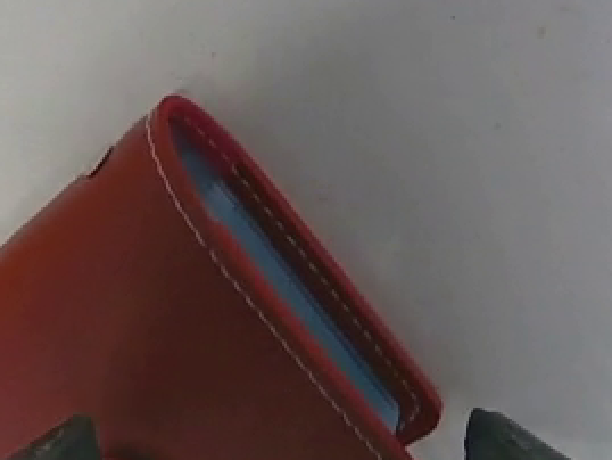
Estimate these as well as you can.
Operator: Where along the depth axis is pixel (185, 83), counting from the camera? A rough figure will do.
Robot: Estimated at 151 mm.
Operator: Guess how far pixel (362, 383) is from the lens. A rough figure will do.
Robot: I'd estimate 148 mm.
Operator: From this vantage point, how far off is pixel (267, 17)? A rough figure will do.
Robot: It's roughly 143 mm from the lens.
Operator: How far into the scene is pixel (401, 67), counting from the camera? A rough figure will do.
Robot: About 139 mm.
